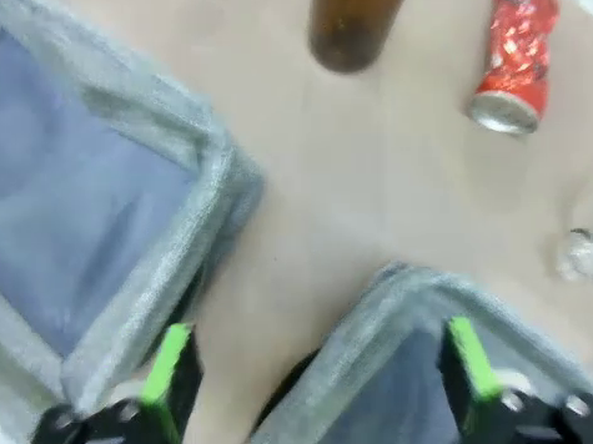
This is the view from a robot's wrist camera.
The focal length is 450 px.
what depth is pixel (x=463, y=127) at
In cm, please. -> 31.1 centimeters
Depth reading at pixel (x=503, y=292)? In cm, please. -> 30.3 centimeters
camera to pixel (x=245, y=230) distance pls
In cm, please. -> 30.5 centimeters
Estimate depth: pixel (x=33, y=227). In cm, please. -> 29.6 centimeters
